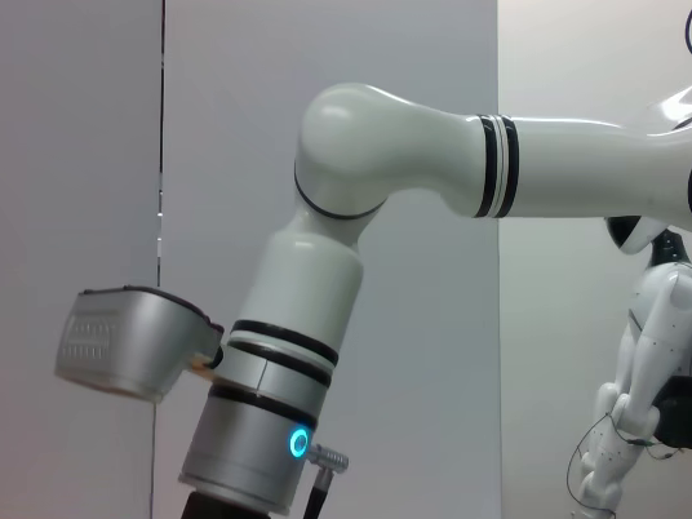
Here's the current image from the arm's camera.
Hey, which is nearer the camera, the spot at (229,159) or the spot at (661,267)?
spot at (229,159)

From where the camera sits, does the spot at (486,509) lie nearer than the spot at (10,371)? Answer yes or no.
No

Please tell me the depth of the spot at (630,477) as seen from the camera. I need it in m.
2.306

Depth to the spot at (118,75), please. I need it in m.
0.872

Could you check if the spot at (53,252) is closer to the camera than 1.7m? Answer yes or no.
Yes

